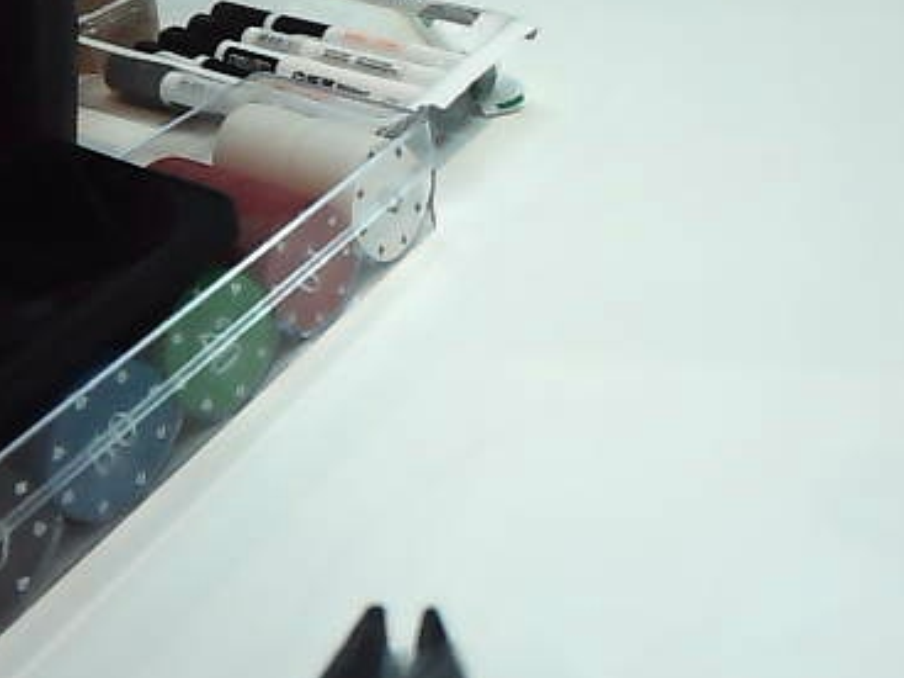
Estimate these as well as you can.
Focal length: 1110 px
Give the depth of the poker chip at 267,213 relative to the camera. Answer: 32.1 cm
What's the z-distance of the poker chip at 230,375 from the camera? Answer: 30.2 cm
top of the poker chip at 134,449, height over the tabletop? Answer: 3.7 cm
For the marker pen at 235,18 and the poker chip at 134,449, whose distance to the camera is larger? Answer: the marker pen
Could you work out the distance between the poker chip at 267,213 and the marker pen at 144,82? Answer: 14.7 cm
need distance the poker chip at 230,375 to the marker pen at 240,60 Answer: 18.6 cm
